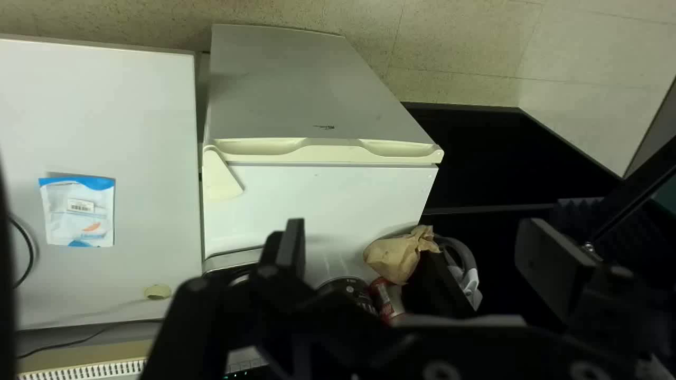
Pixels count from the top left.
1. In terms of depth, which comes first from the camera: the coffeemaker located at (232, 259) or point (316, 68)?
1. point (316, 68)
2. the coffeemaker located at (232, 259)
2
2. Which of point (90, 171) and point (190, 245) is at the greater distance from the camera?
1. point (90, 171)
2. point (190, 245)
2
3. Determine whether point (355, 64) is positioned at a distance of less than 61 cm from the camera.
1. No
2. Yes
1
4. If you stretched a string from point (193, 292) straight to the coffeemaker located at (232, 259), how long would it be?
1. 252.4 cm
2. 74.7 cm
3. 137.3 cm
2
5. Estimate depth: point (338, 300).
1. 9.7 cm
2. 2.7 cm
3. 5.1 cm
1
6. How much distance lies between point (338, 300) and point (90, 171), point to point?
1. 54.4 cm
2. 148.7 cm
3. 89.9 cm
3
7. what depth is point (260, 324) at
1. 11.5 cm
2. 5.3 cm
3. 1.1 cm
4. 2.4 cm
1
